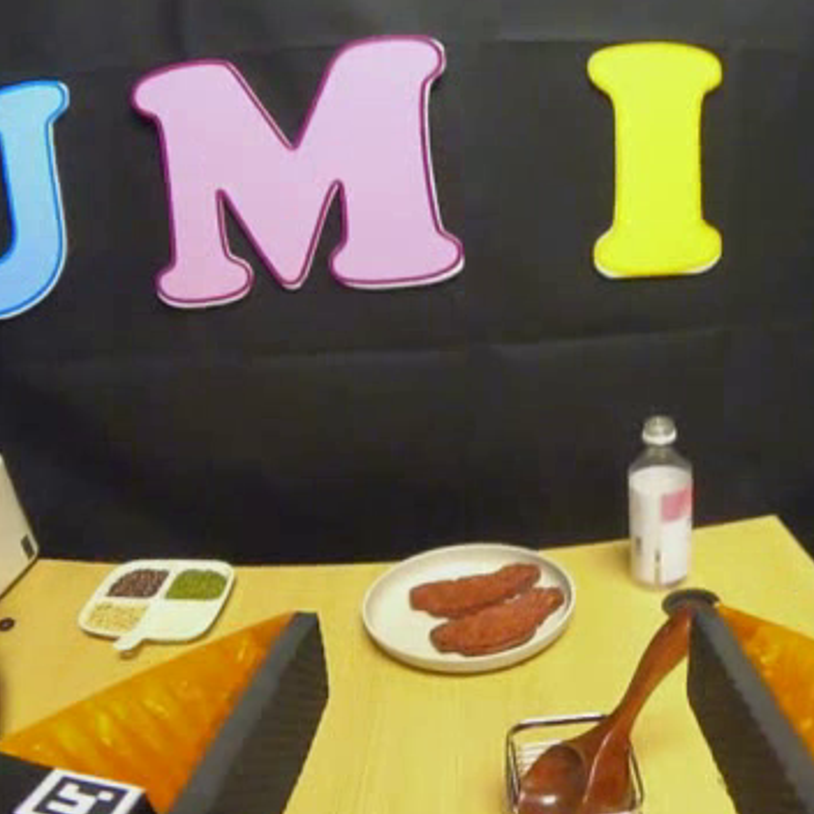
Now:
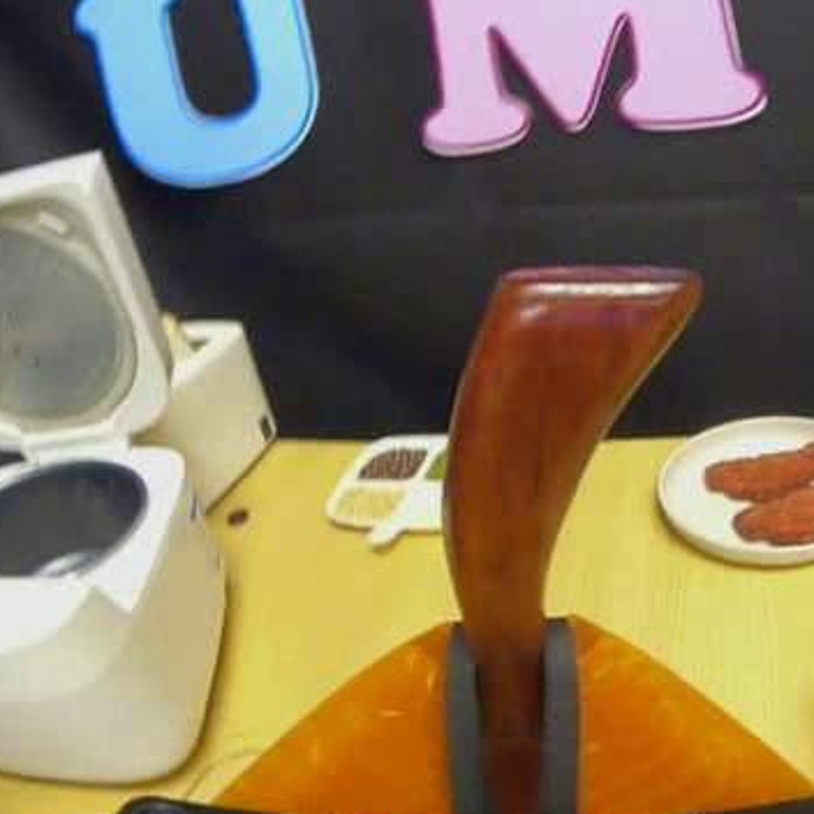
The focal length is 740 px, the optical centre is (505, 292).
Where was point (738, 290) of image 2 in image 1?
[444, 429]
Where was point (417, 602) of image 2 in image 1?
hidden
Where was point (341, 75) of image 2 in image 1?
[88, 227]
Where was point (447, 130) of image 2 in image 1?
[178, 285]
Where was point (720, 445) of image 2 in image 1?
[423, 569]
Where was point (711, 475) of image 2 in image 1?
[414, 595]
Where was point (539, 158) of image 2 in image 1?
[262, 312]
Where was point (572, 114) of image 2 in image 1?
[289, 273]
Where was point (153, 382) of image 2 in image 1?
out of view
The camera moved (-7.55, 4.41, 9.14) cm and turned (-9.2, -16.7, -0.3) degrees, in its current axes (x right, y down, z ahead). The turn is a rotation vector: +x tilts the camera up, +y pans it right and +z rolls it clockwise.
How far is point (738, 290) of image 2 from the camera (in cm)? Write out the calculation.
In image 1: (444, 429)
Lens distortion: too large to triangulate
Depth: about 76.4 cm
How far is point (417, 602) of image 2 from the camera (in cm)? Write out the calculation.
In image 1: hidden, so can't triangulate
Depth: about 51.8 cm
